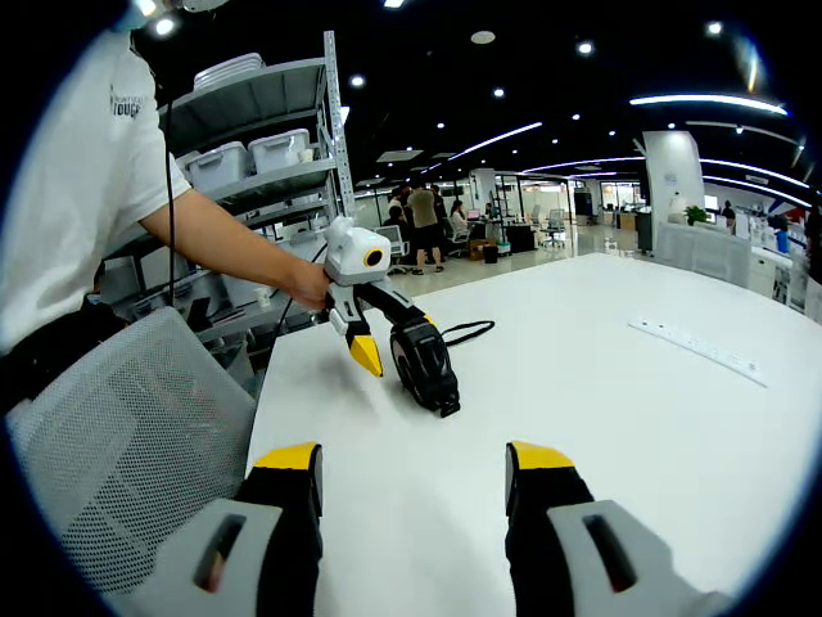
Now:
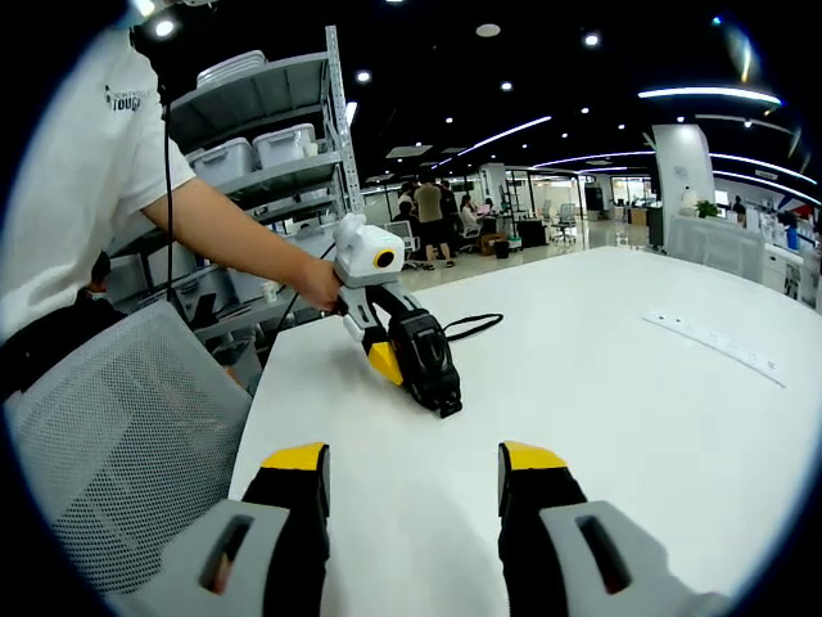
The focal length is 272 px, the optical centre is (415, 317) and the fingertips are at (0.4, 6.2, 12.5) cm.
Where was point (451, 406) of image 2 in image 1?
[450, 407]
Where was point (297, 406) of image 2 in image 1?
[302, 409]
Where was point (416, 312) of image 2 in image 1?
[417, 321]
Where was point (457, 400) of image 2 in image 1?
[456, 401]
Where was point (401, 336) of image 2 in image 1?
[404, 343]
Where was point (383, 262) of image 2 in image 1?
[372, 261]
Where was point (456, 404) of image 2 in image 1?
[454, 405]
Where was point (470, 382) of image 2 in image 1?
[465, 384]
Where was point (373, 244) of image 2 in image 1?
[362, 244]
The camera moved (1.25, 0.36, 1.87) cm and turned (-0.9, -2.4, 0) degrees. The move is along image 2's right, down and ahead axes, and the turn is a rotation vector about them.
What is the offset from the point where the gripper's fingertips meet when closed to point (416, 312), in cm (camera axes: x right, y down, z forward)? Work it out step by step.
In image 1: (417, 321)
Lens distortion: small
Corrected for the turn = (417, 321) rotated by (0.9, 2.4, 0) degrees = (428, 317)
Disparity in x = 428 - 416 = 12 px
Pixels from centre = 428 - 415 = 13 px
Depth = (focal length * move right - pixels from centre * move ahead) / disparity = (272 * 1.25 - 13 * 1.87) / 12 = (340 - 24.31) / 12 = 315.69 / 12 = 26.3 cm
Right of the camera = (x - centre x) * depth / focal length = (416 - 415) * 26.3 / 272 = 0.1 cm
Down from the camera = (y - centre y) * depth / focal length = (312 - 317) * 26.3 / 272 = -0.5 cm
From the fingertips = (right, down, depth) - fingertips = (0.1, -0.5, 26.3) - (0.4, 6.2, 12.5) = (-0.3, -6.7, 13.8) cm
Between the fingers? no
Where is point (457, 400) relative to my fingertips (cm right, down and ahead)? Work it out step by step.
In image 1: (456, 401)
Lens distortion: too large to triangulate
Depth by eye: about 24.3 cm
Right of the camera: about 3.9 cm
Down from the camera: about 7.8 cm
From the fingertips = (right, down, depth) - fingertips = (3.9, 7.8, 24.3) - (0.4, 6.2, 12.5) = (3.5, 1.6, 11.8) cm
Between the fingers? no
